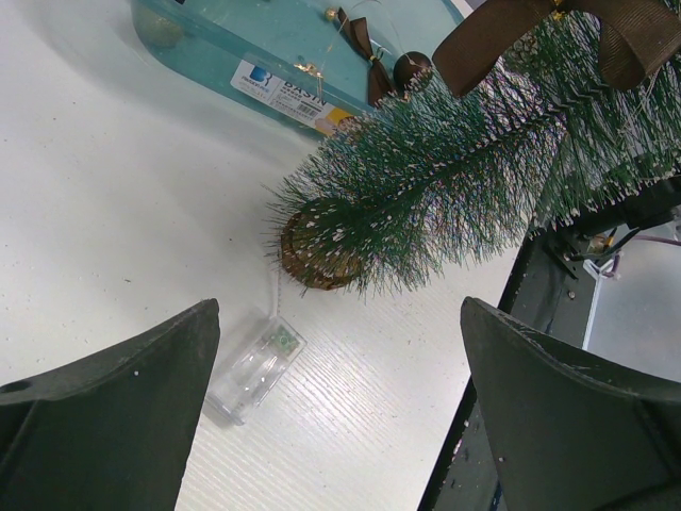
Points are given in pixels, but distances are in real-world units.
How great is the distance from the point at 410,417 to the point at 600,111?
0.27 meters

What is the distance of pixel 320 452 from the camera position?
1.021ft

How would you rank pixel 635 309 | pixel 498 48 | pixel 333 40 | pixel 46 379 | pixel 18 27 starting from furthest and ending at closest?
pixel 635 309 → pixel 333 40 → pixel 18 27 → pixel 498 48 → pixel 46 379

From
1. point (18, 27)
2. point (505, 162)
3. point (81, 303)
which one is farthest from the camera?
point (18, 27)

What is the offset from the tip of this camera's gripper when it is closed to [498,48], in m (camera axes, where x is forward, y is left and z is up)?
(0.007, -0.060, 0.097)

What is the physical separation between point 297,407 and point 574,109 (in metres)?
0.26

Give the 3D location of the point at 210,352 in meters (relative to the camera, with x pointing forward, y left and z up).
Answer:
(0.139, 0.045, -0.031)

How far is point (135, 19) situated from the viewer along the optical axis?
0.34 metres

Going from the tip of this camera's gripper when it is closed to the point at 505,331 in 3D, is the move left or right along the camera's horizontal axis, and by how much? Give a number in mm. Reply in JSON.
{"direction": "right", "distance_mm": 45}

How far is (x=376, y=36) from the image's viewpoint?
0.53 m

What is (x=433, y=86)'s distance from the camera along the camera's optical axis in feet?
0.73

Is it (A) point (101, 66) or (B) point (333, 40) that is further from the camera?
(B) point (333, 40)

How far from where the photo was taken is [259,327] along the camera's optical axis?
322mm

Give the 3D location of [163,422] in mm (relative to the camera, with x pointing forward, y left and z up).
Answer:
(103, 45, -41)

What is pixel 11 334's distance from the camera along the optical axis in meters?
0.24

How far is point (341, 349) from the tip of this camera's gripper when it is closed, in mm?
209

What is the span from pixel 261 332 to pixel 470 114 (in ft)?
0.68

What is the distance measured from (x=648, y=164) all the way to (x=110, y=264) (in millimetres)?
323

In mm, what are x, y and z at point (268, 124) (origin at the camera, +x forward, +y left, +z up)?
(395, 72, 128)

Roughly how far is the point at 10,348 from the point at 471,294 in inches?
15.73

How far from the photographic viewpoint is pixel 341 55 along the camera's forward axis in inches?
19.08

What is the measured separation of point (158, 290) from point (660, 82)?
30.8cm

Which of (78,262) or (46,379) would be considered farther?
(78,262)

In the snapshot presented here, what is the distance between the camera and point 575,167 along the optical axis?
21.5cm

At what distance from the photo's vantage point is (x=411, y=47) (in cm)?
52.5

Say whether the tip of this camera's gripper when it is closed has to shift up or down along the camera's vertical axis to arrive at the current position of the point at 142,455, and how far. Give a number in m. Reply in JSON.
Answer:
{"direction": "down", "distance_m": 0.026}

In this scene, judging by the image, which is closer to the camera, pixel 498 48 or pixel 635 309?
pixel 498 48
